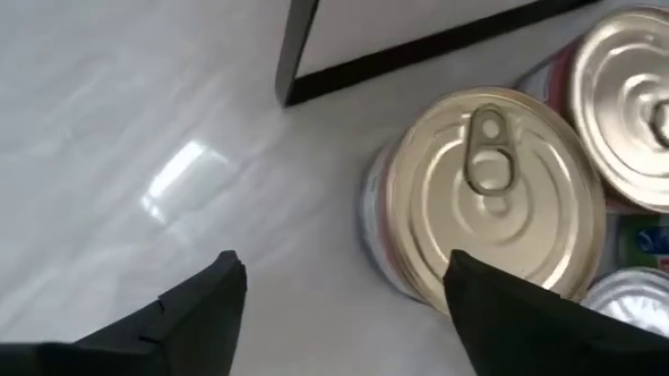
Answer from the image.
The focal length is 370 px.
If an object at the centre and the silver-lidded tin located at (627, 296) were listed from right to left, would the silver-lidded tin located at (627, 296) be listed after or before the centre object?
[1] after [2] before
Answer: [2] before
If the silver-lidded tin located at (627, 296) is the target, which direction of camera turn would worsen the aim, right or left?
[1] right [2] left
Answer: [2] left
